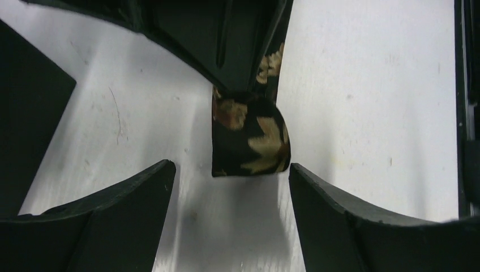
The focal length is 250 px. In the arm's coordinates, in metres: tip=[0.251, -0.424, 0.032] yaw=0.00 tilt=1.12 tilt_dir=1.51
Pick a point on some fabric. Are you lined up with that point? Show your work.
Fabric: at (251, 140)
Spot straight below the gripper: (230, 166)
Gap right in the picture ≈ 0.007 m
Gap up in the picture ≈ 0.010 m
Picture right, in the arm's axes = (cos(yaw), sin(yaw)) = (cos(0.00), sin(0.00)) = (1.000, 0.000)
Picture up, in the arm's axes = (-sin(yaw), cos(yaw)) = (0.000, 1.000)
Move = gap right × picture right + gap up × picture up = 0.007 × (1.000, 0.000) + 0.010 × (0.000, 1.000) = (0.007, 0.010) m
Goal = tip + move = (0.251, -0.424) + (0.007, 0.010) = (0.258, -0.414) m
Length of the move = √(0.007² + 0.010²) = 0.012 m
Lined up (within 0.02 m)? 0.012 < 0.02, so yes
